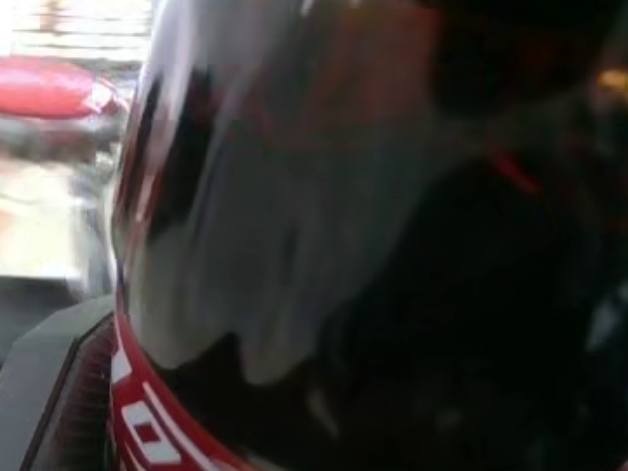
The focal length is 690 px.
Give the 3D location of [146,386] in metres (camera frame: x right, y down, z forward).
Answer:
(-0.015, 0.013, 0.058)

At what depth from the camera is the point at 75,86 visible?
0.371 feet

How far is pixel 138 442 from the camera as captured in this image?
0.06 metres

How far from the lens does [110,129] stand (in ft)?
0.38

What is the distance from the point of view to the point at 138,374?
0.06 m

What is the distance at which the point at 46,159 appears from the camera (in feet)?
0.36

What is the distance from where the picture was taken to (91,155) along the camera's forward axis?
0.11 m

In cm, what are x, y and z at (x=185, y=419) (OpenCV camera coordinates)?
(-1.1, 1.5, 5.6)

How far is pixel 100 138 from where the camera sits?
0.11m

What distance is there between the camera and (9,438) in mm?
60

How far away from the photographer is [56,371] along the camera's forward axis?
68 millimetres

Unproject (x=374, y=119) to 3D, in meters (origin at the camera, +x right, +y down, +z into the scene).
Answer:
(0.004, -0.008, 0.051)
